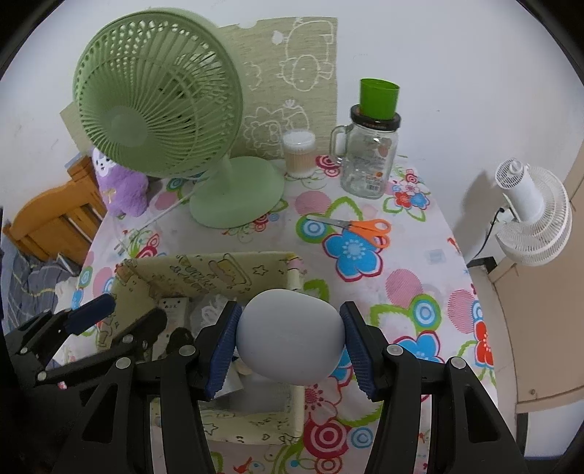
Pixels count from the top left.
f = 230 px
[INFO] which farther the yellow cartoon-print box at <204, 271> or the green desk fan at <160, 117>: yellow cartoon-print box
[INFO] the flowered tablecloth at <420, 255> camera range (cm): 28.3
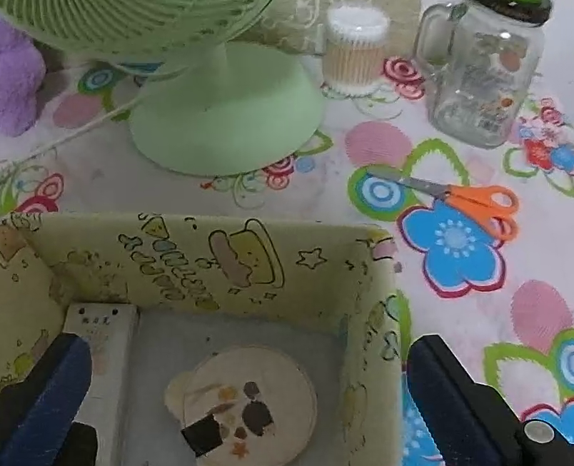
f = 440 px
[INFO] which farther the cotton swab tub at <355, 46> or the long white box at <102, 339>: cotton swab tub
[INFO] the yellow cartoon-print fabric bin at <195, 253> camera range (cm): 20.6
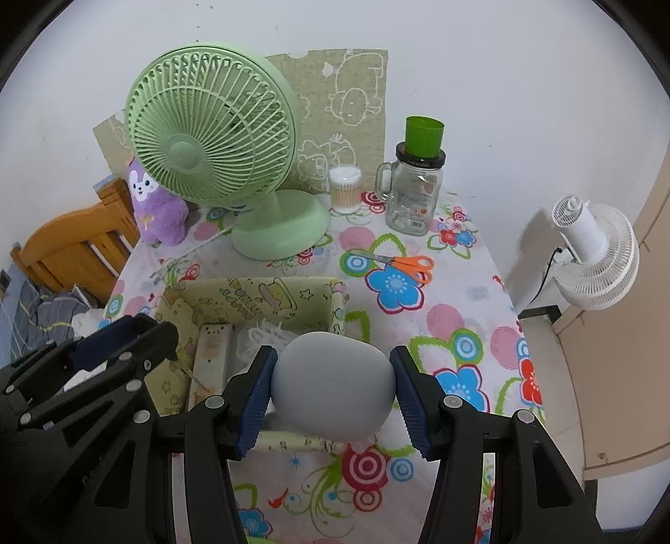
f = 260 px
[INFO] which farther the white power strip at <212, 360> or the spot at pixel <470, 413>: white power strip at <212, 360>
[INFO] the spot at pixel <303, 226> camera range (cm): 40.9
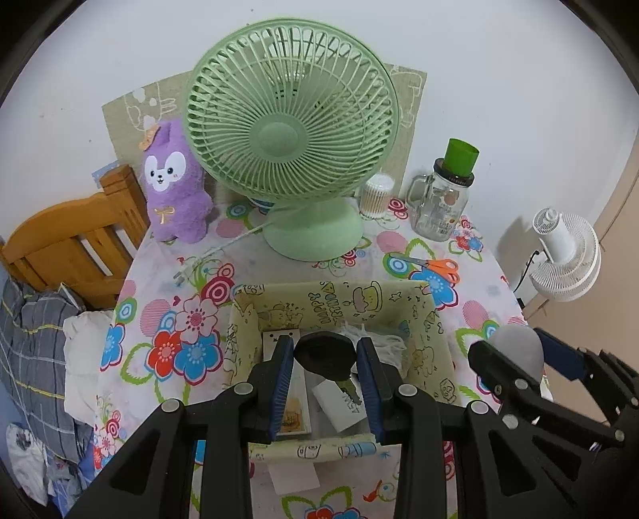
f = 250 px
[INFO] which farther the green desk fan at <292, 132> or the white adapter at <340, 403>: white adapter
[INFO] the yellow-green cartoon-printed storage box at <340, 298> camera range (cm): 24.7
